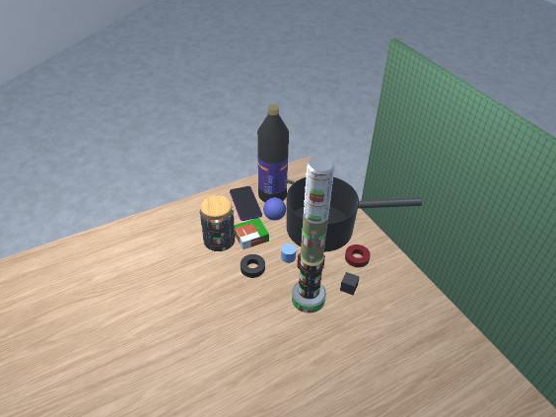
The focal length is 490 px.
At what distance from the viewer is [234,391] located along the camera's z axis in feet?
3.48

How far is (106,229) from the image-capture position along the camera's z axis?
1.41 m

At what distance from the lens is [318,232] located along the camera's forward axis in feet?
3.40

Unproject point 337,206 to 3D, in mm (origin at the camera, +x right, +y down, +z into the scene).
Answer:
(180, -6, 1474)

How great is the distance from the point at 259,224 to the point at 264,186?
0.13 metres

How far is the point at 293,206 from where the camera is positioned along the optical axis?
144.9 cm

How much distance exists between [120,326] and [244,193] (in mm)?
549

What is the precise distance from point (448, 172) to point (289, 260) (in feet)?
1.92

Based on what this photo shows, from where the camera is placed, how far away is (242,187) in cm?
154.0

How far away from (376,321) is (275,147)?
0.54 metres

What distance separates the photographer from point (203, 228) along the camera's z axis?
4.294 ft

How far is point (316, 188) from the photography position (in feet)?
3.11

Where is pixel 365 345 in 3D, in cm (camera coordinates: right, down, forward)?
(20.6, 32.3, 114.7)

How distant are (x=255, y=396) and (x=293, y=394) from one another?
0.08m

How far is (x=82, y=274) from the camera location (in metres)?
1.29

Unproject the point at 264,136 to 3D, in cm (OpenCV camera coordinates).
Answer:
(-3.6, -19.6, 134.4)

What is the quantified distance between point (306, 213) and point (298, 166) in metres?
0.65

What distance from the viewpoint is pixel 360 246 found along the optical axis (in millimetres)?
1350
